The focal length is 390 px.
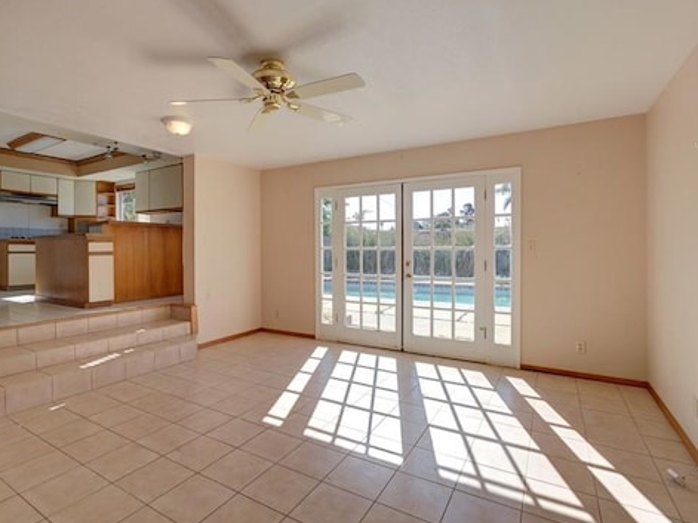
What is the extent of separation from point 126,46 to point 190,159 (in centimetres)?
259

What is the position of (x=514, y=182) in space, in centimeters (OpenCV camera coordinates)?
(165, -80, 408)

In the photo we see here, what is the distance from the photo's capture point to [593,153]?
12.4 ft

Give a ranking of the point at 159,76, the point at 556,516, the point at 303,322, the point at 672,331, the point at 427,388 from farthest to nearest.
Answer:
1. the point at 303,322
2. the point at 427,388
3. the point at 672,331
4. the point at 159,76
5. the point at 556,516

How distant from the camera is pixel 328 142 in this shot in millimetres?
4259

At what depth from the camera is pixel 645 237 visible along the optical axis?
363 centimetres

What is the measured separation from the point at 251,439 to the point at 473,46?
278 centimetres

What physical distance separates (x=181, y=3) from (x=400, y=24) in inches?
42.7

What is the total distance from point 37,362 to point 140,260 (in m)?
2.29

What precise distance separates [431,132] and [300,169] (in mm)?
2030

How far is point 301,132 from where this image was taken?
3.84m

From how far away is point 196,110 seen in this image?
10.2ft

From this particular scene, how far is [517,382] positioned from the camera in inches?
147

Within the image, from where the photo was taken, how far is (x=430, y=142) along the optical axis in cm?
439

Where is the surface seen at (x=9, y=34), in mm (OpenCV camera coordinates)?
(-1832, -1222, 1905)

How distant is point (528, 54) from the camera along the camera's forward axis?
7.94 feet

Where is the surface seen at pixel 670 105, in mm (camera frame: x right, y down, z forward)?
(2224, -1092, 2918)

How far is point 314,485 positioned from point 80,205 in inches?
282

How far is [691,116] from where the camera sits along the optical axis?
2538mm

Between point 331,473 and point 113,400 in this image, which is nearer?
point 331,473

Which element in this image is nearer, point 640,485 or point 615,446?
point 640,485

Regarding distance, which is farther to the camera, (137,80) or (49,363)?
(49,363)

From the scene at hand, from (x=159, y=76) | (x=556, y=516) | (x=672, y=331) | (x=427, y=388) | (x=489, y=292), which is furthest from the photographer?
(x=489, y=292)
